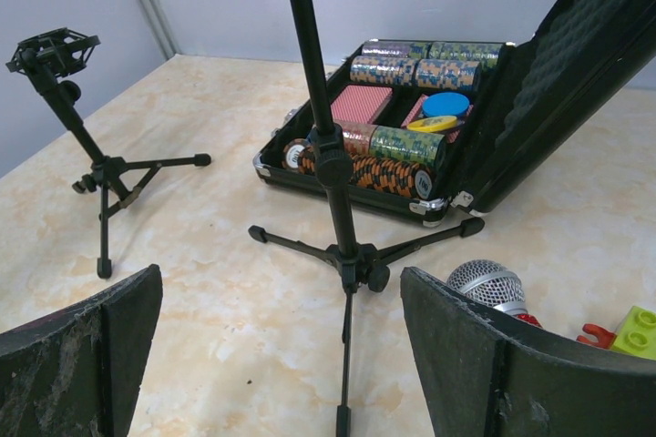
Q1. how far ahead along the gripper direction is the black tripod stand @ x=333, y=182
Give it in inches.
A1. 3.2

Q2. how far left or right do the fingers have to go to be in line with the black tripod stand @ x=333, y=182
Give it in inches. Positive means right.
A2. 1.1

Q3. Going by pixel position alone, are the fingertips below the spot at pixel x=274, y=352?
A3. no

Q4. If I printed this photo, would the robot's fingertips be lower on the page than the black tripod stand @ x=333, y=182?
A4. yes

